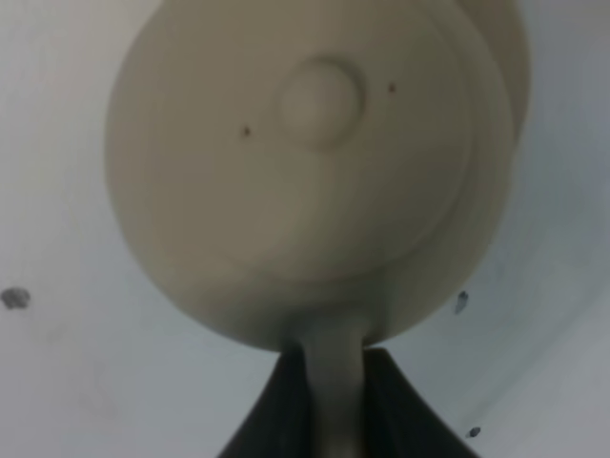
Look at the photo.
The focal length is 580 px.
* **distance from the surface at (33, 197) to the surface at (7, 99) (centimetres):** 2.8
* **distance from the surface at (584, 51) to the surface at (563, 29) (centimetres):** 1.4
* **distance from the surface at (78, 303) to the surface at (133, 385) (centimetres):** 3.7
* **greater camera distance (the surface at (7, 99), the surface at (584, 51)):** surface at (584, 51)
